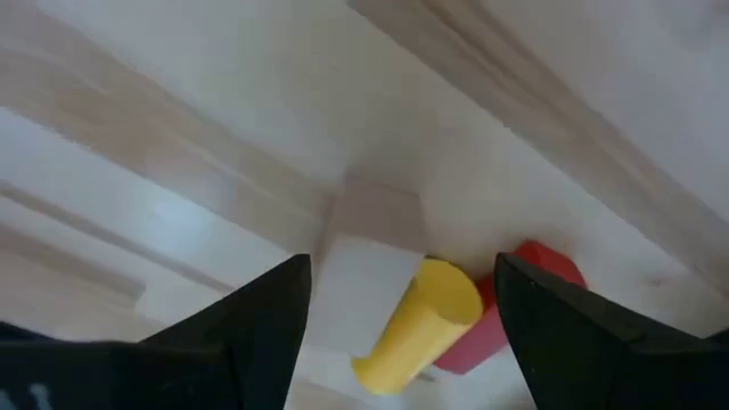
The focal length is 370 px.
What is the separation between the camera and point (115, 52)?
0.108 meters

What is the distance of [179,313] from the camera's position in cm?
18.3

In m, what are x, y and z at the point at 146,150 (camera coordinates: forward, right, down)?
(0.127, -0.078, -0.020)

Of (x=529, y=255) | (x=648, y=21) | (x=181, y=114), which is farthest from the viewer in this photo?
(x=529, y=255)

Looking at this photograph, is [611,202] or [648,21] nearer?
[648,21]

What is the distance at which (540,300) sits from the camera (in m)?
0.080

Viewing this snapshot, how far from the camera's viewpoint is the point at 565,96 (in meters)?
0.109

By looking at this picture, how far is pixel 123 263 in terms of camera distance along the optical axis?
0.535 ft

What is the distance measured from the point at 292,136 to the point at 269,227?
1.66 inches

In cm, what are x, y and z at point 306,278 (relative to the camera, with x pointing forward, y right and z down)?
(10.0, -1.7, 1.9)

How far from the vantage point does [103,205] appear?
5.64 inches

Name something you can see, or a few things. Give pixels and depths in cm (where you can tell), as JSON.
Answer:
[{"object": "yellow cylinder", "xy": [416, 325], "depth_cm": 13.6}, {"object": "pale wood block", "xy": [370, 246], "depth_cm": 11.2}, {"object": "red block", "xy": [551, 261]}]

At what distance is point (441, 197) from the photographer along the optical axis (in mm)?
134

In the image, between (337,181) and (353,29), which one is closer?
(353,29)

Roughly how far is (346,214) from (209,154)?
5.3 cm

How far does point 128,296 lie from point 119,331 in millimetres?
34

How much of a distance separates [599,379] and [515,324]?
29 mm

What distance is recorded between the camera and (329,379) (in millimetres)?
214
